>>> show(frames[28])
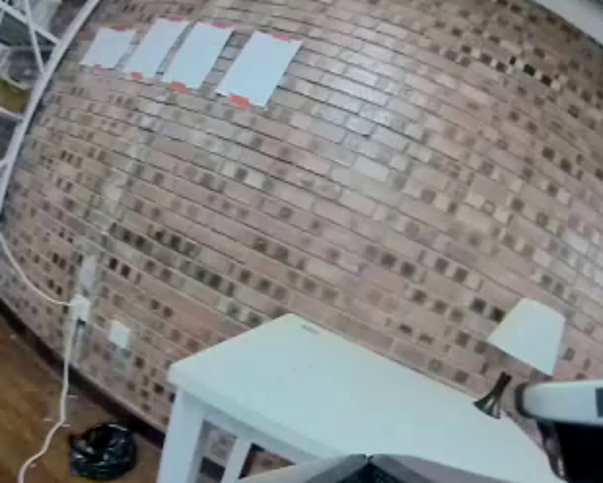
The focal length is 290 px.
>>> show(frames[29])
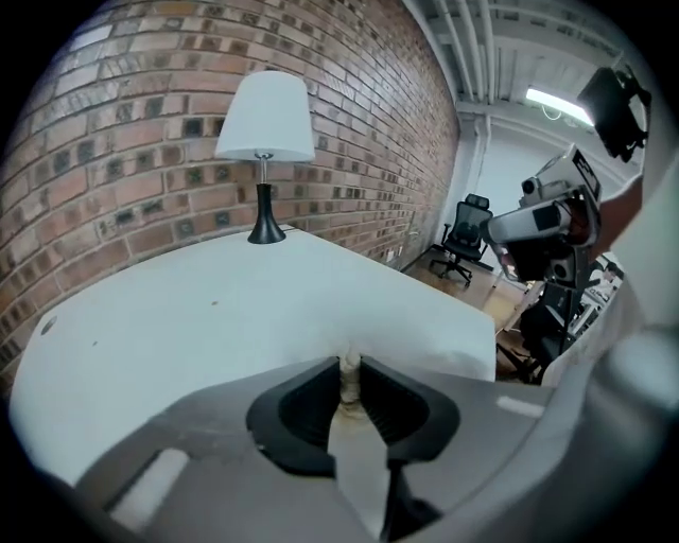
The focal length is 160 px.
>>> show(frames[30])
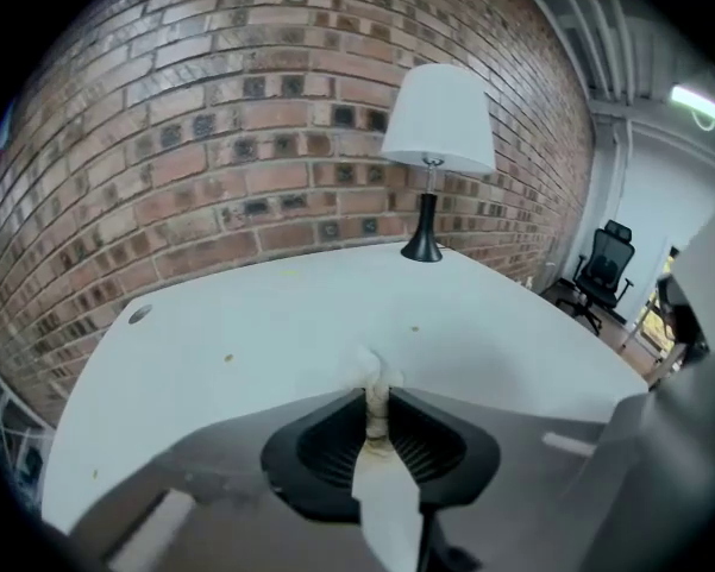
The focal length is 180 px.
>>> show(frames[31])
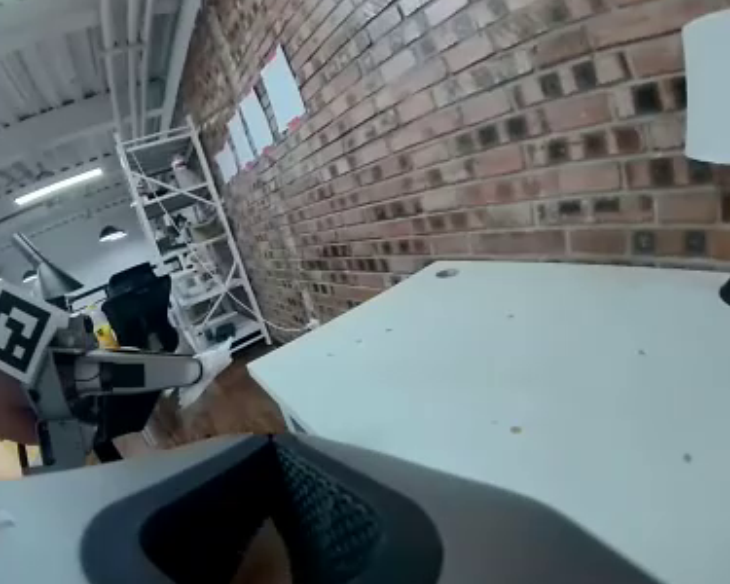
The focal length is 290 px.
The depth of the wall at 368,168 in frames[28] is 94.2 cm.
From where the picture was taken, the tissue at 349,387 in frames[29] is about 10.0 cm away.
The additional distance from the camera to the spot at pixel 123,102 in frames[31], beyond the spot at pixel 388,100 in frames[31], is 121.1 cm.
